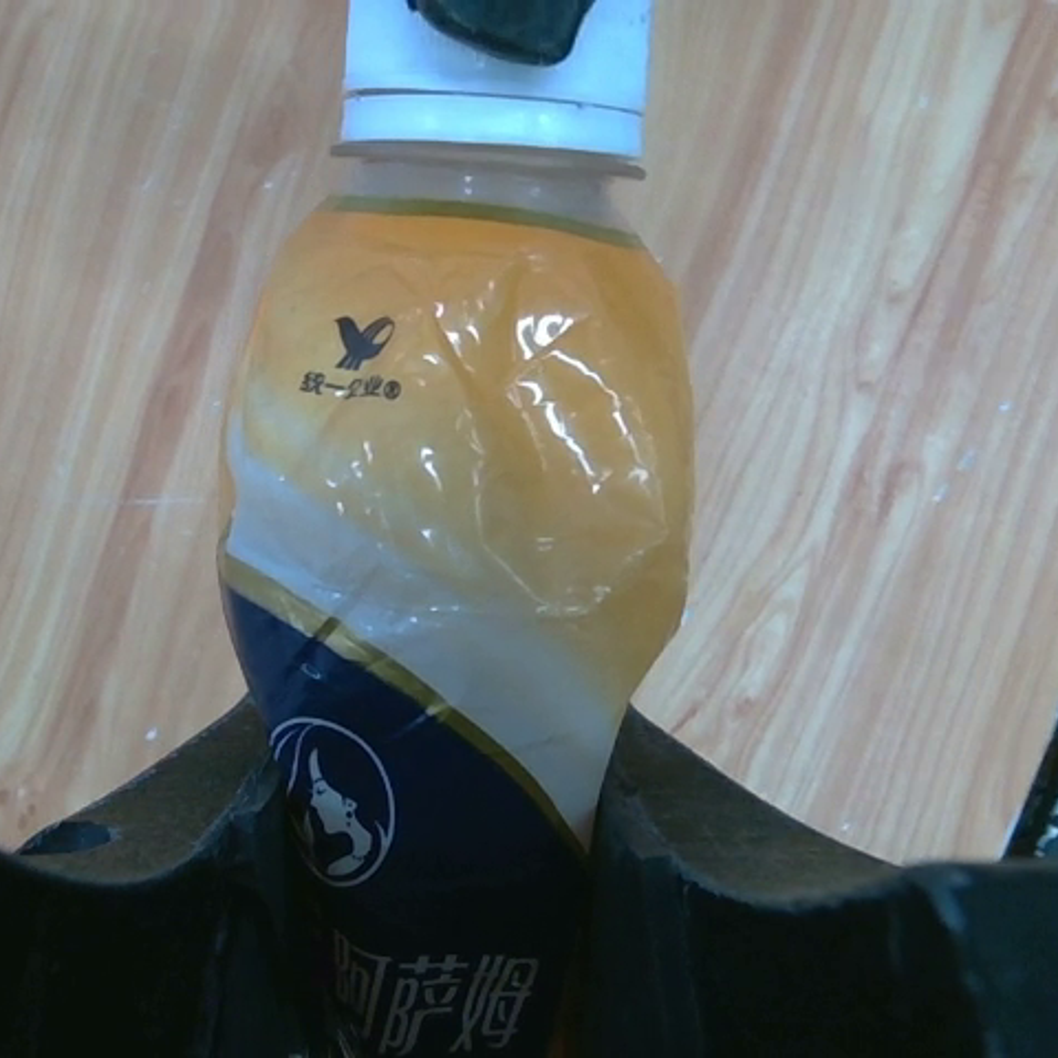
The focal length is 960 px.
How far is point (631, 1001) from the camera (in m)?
0.071
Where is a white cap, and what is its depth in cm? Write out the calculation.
Position in the image: (430, 93)
Edges: (347, 64), (646, 80)
Size in the image = sqrt((646 - 347)^2 + (80 - 64)^2) = 299 px
Actual size ≈ 2.8 cm
Distance = focal length * actual size / size in the image = 960 * 2.8 / 299 = 9.0 cm
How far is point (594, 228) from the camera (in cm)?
8.6
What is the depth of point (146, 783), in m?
0.087
